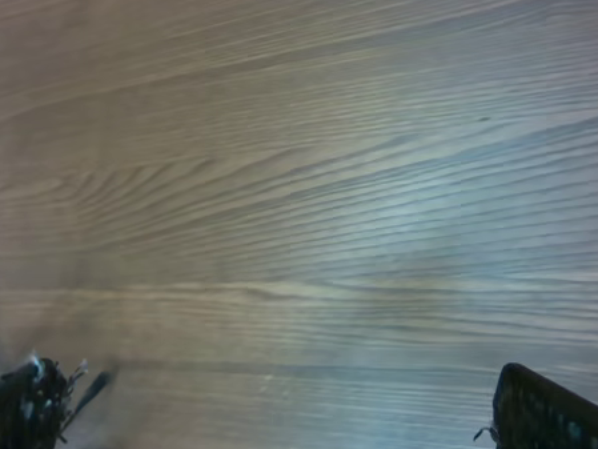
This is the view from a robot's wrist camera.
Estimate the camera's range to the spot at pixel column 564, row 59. around 33.9 cm
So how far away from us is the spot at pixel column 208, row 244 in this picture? around 41.0 cm
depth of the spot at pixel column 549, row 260 around 33.0 cm
